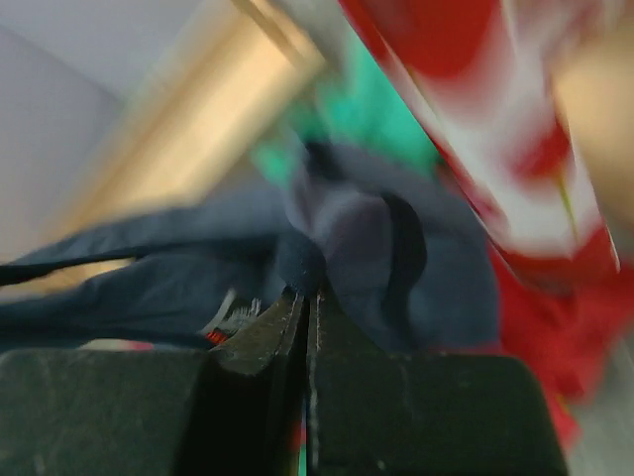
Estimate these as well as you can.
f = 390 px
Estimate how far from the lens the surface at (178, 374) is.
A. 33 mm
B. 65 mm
A
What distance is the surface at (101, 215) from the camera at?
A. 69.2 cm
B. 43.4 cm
A
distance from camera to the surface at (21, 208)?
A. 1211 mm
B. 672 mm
B
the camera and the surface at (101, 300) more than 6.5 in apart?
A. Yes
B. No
A
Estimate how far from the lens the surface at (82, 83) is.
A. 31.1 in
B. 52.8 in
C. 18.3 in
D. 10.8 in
A
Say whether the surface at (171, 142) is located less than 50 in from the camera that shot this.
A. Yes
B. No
A
